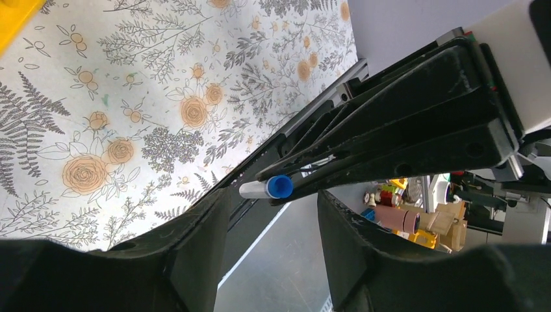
What depth does the camera see the spot at pixel (274, 244) at? I need it in millimeters.
Around 526 millimeters
What depth does the camera see the spot at pixel (464, 159) at? I need it in millimeters.
Around 134 millimeters
What depth does the camera see the spot at pixel (87, 119) at? I need it in millimeters.
Around 282 millimeters
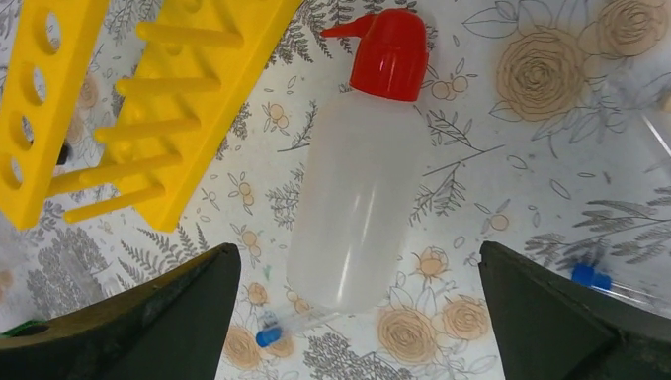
What depth does the camera see the spot at pixel (584, 44) at? I need it in millimeters.
Around 187 millimeters
What depth does the camera see the spot at pixel (293, 23) at? I need it in millimeters.
Around 252 millimeters
What depth does the camera see the spot at pixel (235, 139) at? I need it in millimeters.
Around 293 millimeters
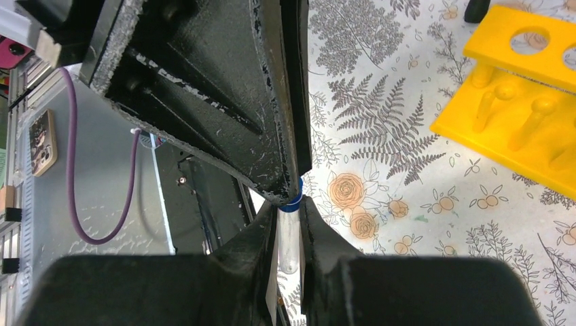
What depth does the camera see the spot at pixel (204, 124) at? I need it in millimeters.
Around 110 millimeters
What depth does the camera see the spot at pixel (64, 227) at? I need it in millimeters.
Around 529 millimeters
What depth does the camera see the spot at pixel (315, 156) at? I need it in millimeters.
Around 347 millimeters
